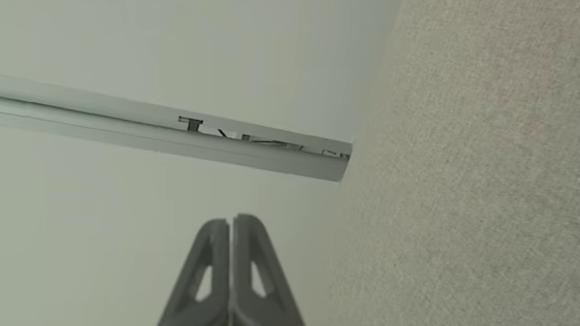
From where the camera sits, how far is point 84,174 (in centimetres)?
72.2

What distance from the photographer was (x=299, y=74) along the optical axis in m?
0.726

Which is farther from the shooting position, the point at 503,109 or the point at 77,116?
the point at 77,116

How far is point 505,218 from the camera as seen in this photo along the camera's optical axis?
228 millimetres

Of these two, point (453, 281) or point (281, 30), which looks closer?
point (453, 281)

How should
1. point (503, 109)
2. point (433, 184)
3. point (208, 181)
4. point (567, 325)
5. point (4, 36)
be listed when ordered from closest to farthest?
1. point (567, 325)
2. point (503, 109)
3. point (433, 184)
4. point (4, 36)
5. point (208, 181)

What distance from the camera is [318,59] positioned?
723mm

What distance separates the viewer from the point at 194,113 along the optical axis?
71.9 cm

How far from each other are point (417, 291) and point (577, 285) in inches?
4.12

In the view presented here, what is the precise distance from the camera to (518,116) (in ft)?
0.775

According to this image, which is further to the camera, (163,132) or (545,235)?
(163,132)

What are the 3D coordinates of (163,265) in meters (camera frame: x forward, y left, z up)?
(0.793, 0.203, -0.164)

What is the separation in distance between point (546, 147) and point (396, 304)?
12.8 centimetres

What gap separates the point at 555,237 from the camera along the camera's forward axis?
0.199m

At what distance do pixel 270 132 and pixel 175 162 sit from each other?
0.146 meters

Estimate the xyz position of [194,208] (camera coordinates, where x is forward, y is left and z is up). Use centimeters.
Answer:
(76.9, 14.8, -7.0)

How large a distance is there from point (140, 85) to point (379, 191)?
0.438 meters

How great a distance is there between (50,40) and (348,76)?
410 millimetres

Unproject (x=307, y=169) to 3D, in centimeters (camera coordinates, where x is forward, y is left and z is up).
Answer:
(78.2, -2.3, -1.0)

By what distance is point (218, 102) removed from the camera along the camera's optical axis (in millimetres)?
720

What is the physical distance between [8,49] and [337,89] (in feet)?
1.487

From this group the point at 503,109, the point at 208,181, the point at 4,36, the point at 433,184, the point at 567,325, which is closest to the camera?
the point at 567,325

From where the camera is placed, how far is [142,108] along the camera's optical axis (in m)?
0.704
